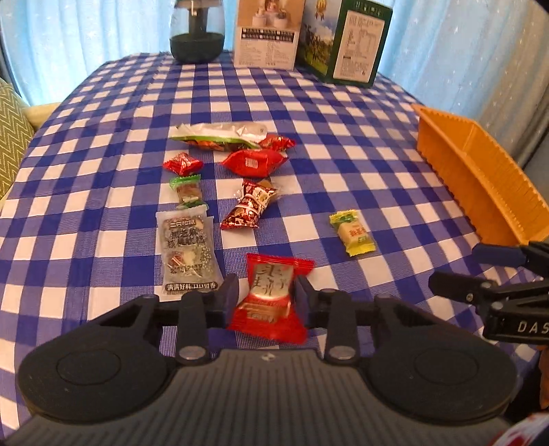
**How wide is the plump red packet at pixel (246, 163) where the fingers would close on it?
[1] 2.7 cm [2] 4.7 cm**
[1] 2.7 cm

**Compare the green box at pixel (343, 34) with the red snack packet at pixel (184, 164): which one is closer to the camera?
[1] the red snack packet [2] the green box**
[1] the red snack packet

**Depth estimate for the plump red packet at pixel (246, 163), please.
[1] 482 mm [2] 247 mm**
[2] 247 mm

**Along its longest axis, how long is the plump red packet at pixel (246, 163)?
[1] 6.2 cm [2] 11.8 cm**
[1] 6.2 cm

